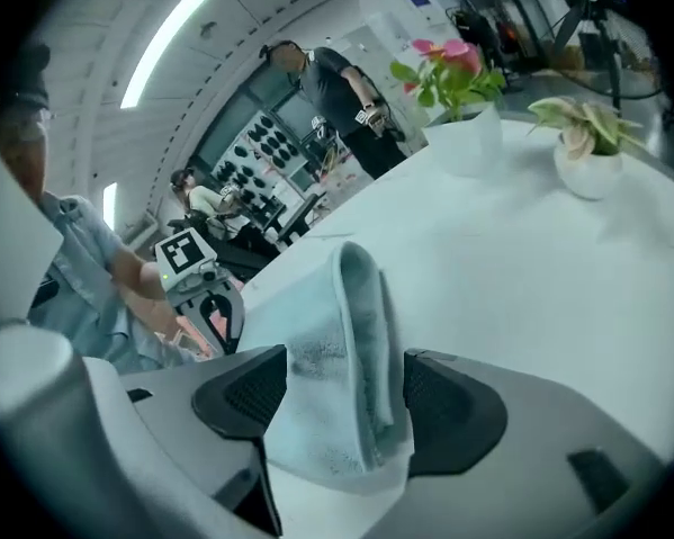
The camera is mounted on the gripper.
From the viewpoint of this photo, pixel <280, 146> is 2519 millimeters away.
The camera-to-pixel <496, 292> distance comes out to 86 millimeters.
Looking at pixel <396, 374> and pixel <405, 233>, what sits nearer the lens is pixel <396, 374>.
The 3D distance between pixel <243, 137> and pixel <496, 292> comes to 3706 millimeters.
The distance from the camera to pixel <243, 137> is 2354 millimeters.
